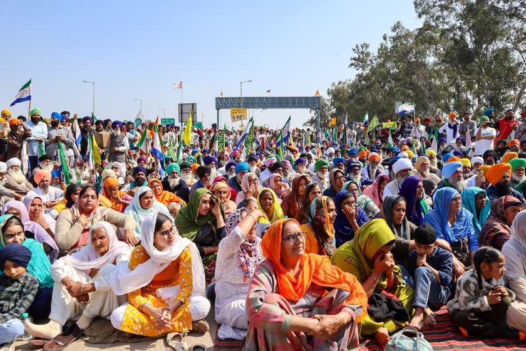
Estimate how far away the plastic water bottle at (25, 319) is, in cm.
346.7
